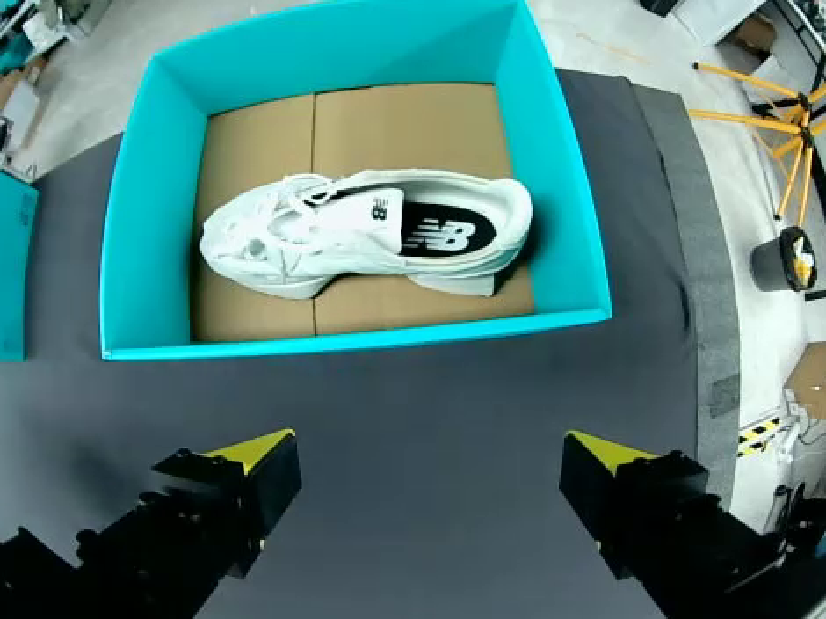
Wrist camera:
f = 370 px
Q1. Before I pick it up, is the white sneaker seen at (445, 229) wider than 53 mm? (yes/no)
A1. yes

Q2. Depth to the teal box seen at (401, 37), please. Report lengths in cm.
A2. It's roughly 29.5 cm from the lens.

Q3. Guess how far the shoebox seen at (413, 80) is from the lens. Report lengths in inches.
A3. The depth is 14.4 in.

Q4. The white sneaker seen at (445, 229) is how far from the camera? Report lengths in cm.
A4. I'd say 30.3 cm.

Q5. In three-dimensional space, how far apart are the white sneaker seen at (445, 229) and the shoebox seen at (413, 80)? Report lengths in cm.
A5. The distance is about 20.5 cm.

